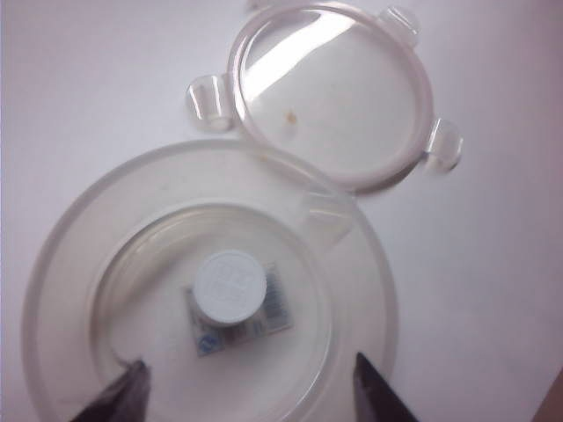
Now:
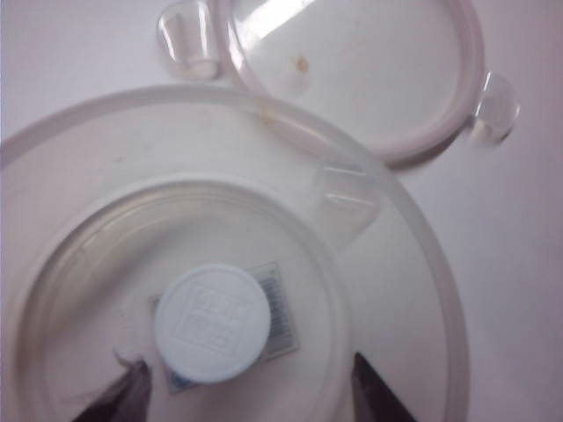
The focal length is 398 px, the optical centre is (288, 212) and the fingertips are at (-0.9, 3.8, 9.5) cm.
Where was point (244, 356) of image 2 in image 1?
[250, 307]
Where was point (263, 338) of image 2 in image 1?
[262, 297]
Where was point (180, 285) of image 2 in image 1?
[208, 263]
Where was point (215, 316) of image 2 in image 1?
[231, 282]
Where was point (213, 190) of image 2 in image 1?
[228, 210]
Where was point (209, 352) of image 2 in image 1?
[228, 303]
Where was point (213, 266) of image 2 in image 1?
[229, 252]
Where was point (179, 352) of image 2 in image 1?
[209, 304]
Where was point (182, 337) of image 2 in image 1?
[211, 295]
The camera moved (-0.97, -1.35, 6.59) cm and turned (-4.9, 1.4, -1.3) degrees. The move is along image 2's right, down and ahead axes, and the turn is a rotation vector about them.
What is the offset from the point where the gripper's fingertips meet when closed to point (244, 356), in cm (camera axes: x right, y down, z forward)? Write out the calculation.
Same point in image 1: (250, 307)
Lens distortion: small
With the camera's turn undone = (250, 307) rotated by (4.9, -1.4, 1.3) degrees = (239, 271)
Parallax in y = 271 - 356 = -85 px
Pixels from centre = 271 - 212 = 59 px
Depth = (focal length * move down - pixels from centre * move ahead) / parallax = (398 * (-1.35) - 59 * 6.59) / (-85) = (-537.3 - 388.81) / (-85) = -926.11 / (-85) = 10.9 cm
Right of the camera = (x - centre x) * depth / focal length = (244 - 288) * 10.9 / 398 = -1.2 cm
Down from the camera = (y - centre y) * depth / focal length = (356 - 212) * 10.9 / 398 = 3.9 cm
Offset = (right, down, depth) - fingertips = (-1.2, 3.9, 10.9) - (-0.9, 3.8, 9.5) = (-0.3, 0.1, 1.4) cm
Between the fingers? maybe
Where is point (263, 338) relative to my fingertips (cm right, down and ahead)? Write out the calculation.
Same point in image 1: (262, 297)
Lens distortion: small
With the camera's turn undone = (262, 297) rotated by (4.9, -1.4, 1.3) degrees = (251, 261)
Parallax in y = 261 - 338 = -77 px
Pixels from centre = 261 - 212 = 49 px
Depth = (focal length * move down - pixels from centre * move ahead) / parallax = (398 * (-1.35) - 49 * 6.59) / (-77) = (-537.3 - 322.91) / (-77) = -860.21 / (-77) = 11.2 cm
Right of the camera = (x - centre x) * depth / focal length = (263 - 288) * 11.2 / 398 = -0.7 cm
Down from the camera = (y - centre y) * depth / focal length = (338 - 212) * 11.2 / 398 = 3.5 cm
Offset = (right, down, depth) - fingertips = (-0.7, 3.5, 11.2) - (-0.9, 3.8, 9.5) = (0.2, -0.3, 1.7) cm
Between the fingers? no
